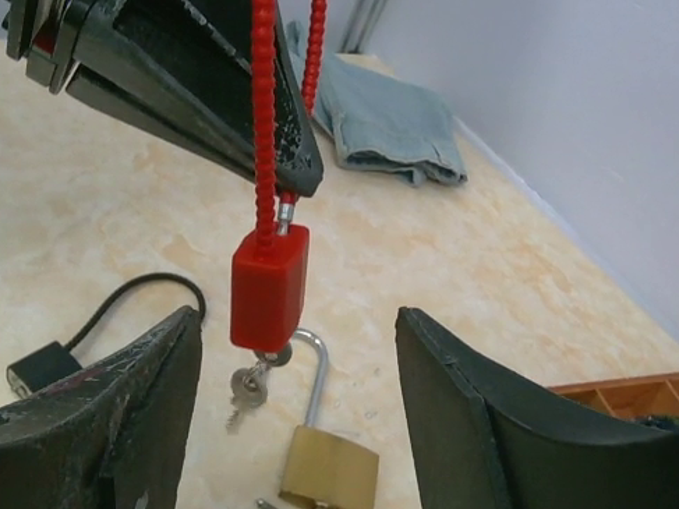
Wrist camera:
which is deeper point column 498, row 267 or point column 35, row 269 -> Point column 498, row 267
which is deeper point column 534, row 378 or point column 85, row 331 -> Point column 534, row 378
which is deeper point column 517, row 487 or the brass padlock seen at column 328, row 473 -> The brass padlock seen at column 328, row 473
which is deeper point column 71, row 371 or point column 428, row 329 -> Point column 71, row 371
